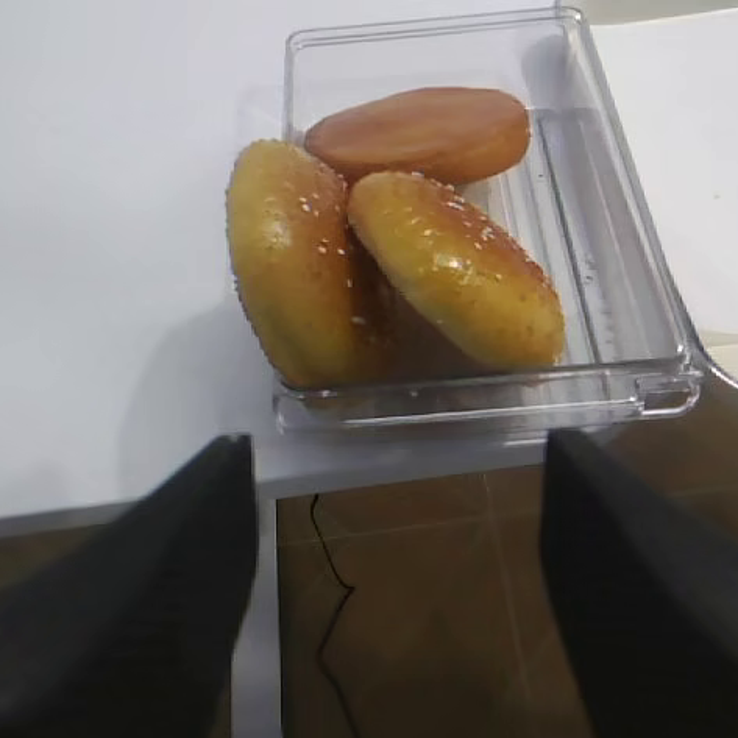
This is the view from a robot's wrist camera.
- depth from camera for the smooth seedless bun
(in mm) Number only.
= 308
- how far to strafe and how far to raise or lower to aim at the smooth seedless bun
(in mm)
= right: 13, up: 35
